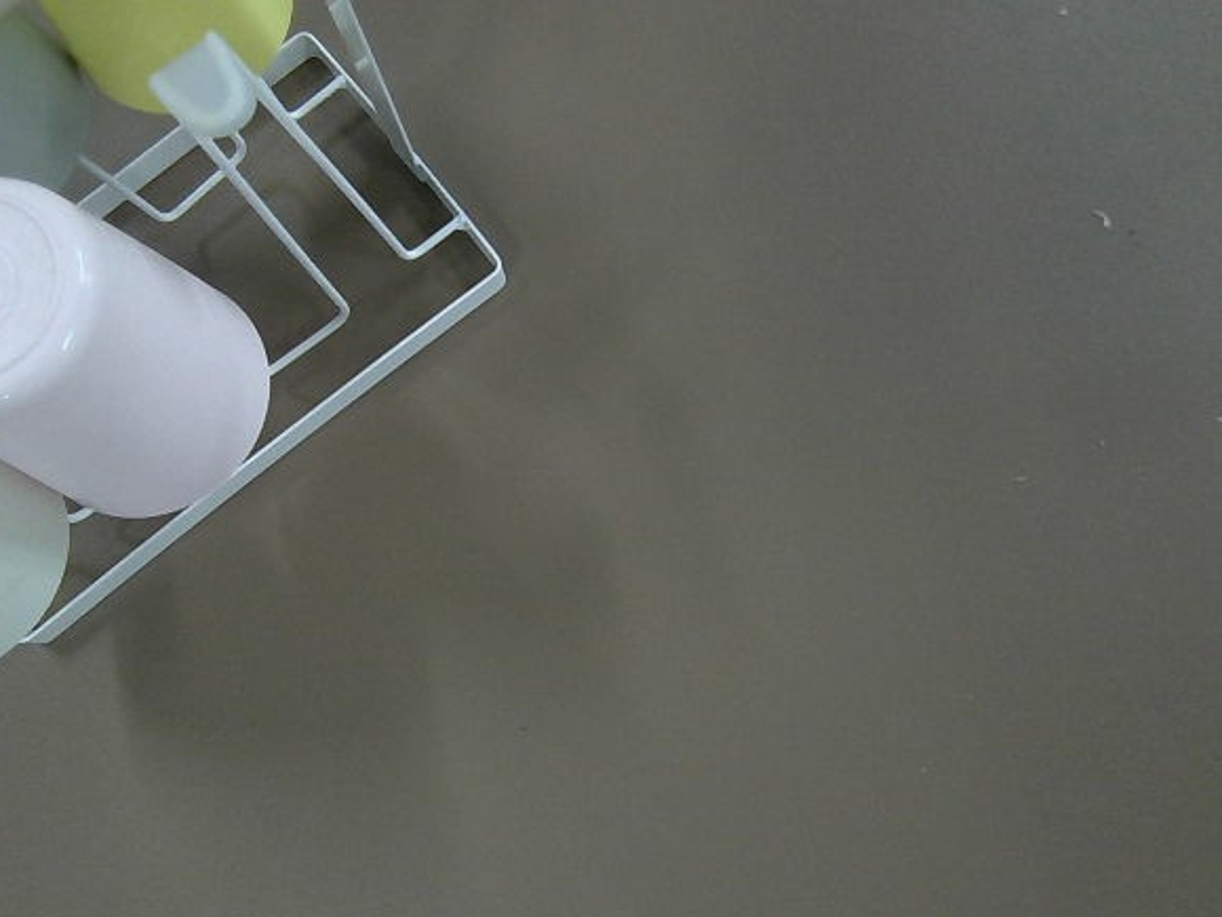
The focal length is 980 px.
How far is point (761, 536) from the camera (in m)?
0.357
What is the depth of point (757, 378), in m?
0.366
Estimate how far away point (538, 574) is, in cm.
36.1
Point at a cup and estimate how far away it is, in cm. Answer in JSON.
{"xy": [38, 332], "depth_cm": 21.2}
